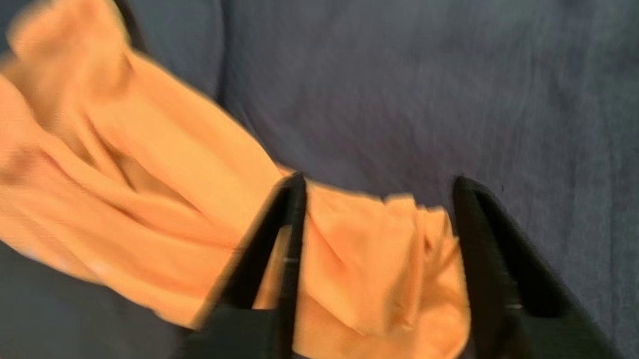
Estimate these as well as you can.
Of the spot at [243, 65] and the spot at [572, 24], the more remote from the camera is the spot at [243, 65].
Of the spot at [508, 146] and the spot at [101, 120], the more remote from the camera is the spot at [101, 120].
The spot at [42, 15] sits deeper in the scene than the spot at [212, 202], by 0.173 m.
As far as I can tell, the spot at [612, 46] is 0.219 m from the camera.
